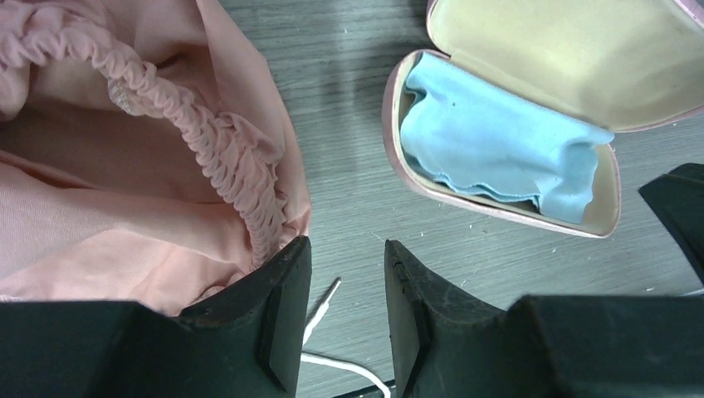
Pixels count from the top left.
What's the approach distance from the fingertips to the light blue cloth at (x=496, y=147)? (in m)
0.048

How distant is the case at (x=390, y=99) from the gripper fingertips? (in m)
0.061

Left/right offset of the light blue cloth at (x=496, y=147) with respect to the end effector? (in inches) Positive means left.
-2.8

